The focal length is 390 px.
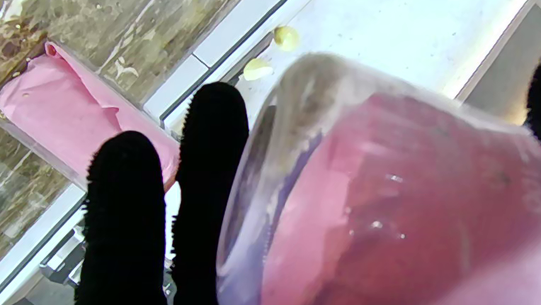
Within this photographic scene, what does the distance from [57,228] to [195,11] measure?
0.38 meters

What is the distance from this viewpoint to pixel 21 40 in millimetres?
219

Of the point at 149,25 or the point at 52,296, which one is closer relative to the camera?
the point at 149,25

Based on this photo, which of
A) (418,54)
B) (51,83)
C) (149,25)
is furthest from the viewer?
(418,54)

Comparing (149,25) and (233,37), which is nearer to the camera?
(149,25)

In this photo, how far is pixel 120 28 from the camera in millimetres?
302

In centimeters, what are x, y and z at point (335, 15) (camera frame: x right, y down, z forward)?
(11.5, -23.7, 67.9)

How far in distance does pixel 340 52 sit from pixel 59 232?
519 mm

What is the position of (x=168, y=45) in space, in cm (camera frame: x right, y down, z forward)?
(-10.5, -11.1, 42.8)

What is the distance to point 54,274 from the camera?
59.0 cm

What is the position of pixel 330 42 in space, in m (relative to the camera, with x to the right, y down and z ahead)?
(0.105, -0.187, 0.669)

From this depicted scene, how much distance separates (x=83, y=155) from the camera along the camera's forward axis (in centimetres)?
23.6

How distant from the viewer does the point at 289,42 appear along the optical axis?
26.11 inches

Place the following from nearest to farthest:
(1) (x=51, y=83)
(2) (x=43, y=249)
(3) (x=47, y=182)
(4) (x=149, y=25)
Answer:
1. (1) (x=51, y=83)
2. (4) (x=149, y=25)
3. (3) (x=47, y=182)
4. (2) (x=43, y=249)

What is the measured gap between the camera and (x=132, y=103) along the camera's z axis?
0.25 metres

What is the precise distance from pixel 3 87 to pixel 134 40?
0.13m

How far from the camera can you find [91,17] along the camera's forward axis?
0.26 m

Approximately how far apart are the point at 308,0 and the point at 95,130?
0.54 m

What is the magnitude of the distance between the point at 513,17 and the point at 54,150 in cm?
79.3

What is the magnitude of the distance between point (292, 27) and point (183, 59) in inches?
9.48

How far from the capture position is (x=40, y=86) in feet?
0.77

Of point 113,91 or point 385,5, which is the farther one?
point 385,5

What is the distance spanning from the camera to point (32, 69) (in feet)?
0.77
